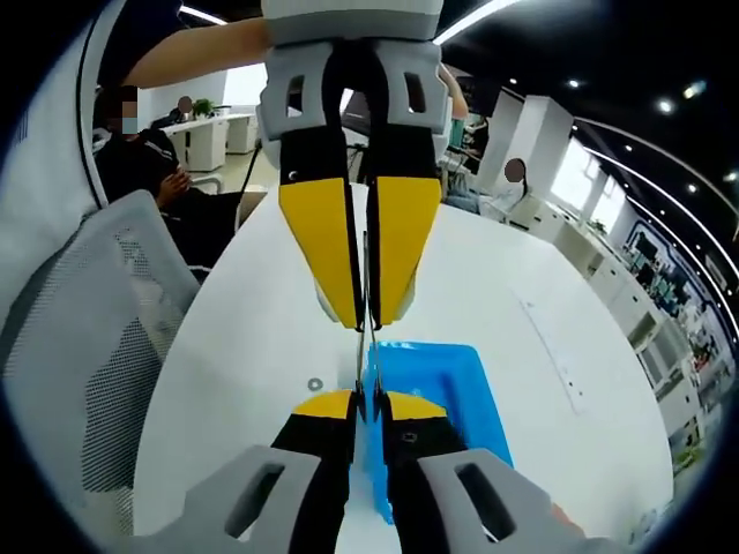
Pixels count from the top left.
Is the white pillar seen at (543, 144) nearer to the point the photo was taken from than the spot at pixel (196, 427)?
no
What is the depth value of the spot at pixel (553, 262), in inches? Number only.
28.5
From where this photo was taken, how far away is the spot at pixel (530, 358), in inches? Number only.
13.0
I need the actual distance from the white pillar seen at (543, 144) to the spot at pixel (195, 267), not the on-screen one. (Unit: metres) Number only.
4.603
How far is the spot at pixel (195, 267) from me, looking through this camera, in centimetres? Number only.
66.3
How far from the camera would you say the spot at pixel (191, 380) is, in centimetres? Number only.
18.5
